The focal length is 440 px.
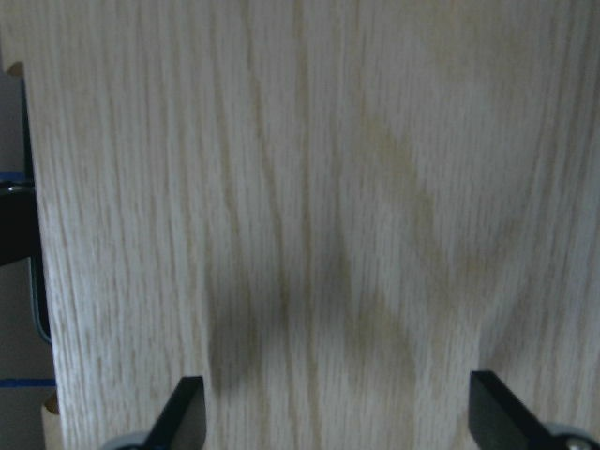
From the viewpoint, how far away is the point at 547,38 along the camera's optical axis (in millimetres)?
148

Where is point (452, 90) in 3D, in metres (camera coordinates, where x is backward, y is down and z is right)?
(-0.151, -0.047, 0.053)

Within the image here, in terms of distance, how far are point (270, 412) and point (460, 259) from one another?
9.4 cm

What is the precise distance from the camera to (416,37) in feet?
0.482

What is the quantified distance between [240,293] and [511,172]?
10.8 centimetres

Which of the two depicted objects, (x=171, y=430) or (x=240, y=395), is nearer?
(x=171, y=430)

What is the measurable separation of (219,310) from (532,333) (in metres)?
0.120

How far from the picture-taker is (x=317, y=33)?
0.146 meters

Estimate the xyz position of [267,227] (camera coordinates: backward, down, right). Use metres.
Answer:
(-0.158, 0.000, -0.012)

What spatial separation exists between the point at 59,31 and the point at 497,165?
15.7 cm

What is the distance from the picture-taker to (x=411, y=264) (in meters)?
0.162

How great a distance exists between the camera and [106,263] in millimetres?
159

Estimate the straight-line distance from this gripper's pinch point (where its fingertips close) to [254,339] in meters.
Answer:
0.034

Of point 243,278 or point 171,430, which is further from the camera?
point 243,278

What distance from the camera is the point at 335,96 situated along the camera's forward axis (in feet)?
0.493

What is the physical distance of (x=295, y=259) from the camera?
0.526ft

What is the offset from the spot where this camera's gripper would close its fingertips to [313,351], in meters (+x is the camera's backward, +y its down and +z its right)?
(-0.007, -0.010, -0.007)

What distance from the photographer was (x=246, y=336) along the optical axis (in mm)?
165

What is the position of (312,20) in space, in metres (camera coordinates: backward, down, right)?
(-0.144, -0.069, 0.004)

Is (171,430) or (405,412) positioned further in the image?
(405,412)

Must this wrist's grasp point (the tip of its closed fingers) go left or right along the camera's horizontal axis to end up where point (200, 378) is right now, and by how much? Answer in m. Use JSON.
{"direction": "left", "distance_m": 0.045}

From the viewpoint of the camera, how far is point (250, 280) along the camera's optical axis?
16.2 centimetres

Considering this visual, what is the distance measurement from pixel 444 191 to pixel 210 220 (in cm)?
8.5

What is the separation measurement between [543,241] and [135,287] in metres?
0.152
